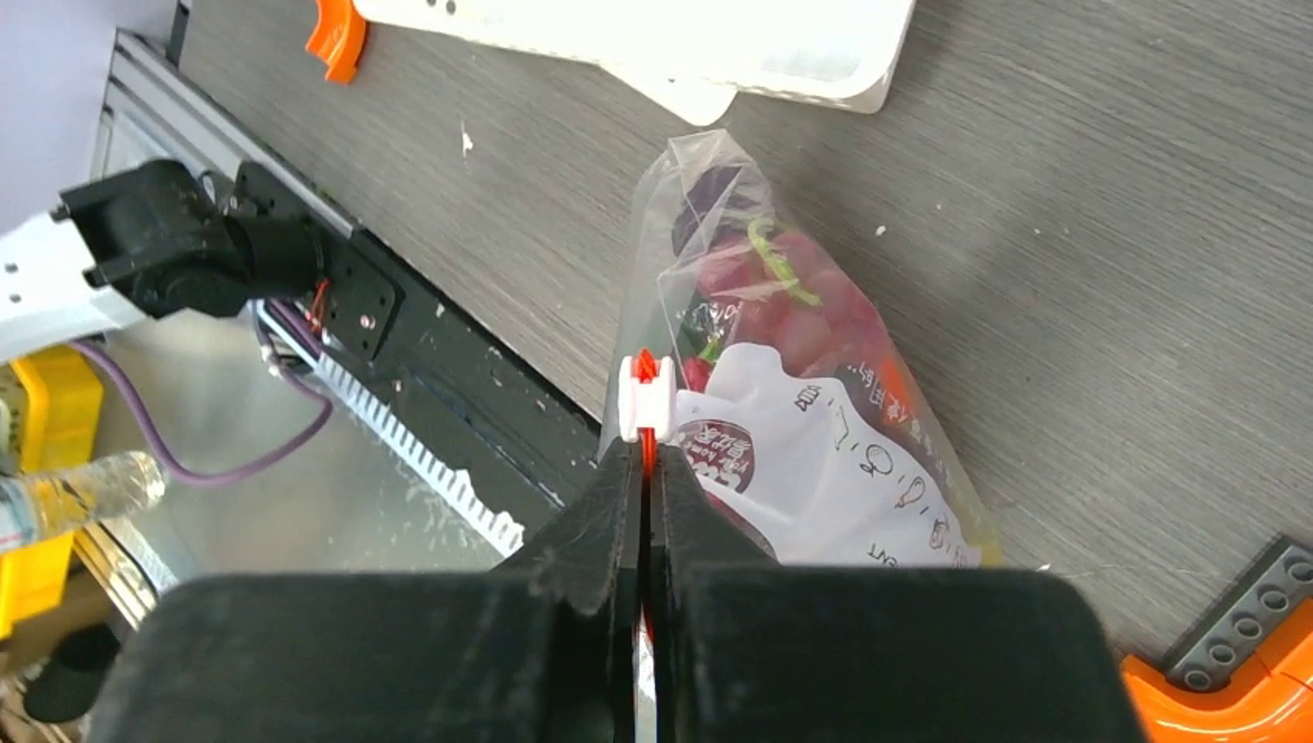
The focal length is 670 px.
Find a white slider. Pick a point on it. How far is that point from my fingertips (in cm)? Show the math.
Where the fingertips would meet: pixel (646, 449), depth ~ 14.9 cm
White slider: pixel (644, 395), depth ~ 13.0 cm
Ahead = object depth - fingertip depth = 13.0 - 14.9 = -1.9 cm
Right of the fingertips ~ 0.0 cm
Down from the fingertips ~ -1.3 cm
Straight-line distance = sqrt(ahead**2 + right**2 + down**2) = sqrt((-1.9)**2 + 0.0**2 + (-1.3)**2) = 2.3 cm
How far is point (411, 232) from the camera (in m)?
0.485
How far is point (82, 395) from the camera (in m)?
0.684
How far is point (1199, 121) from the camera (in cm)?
27.7
